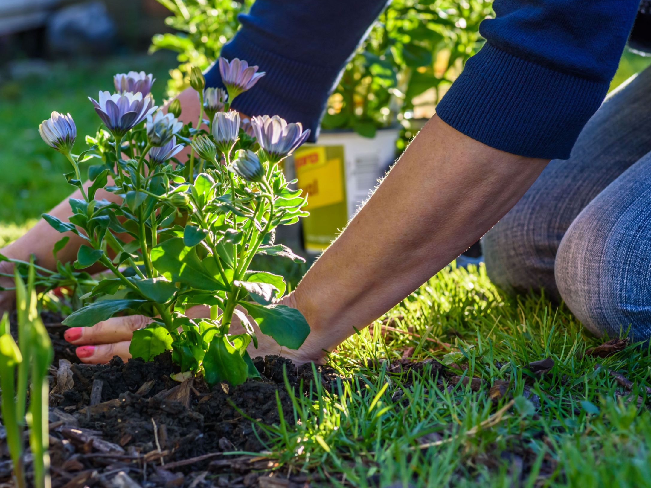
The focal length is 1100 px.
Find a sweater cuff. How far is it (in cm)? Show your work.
Location: (519, 105)
Opposite edges: (446, 93), (592, 114)
Apparent size = √((592 − 446)² + (114 − 93)²) = 148 px
Real size ≈ 12.1 cm
Distance = focal length × real size ÷ apparent size = 1100 × 12.1 ÷ 148 = 89.9 cm
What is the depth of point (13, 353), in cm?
74.3
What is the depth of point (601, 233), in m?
1.032
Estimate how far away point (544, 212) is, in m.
1.202
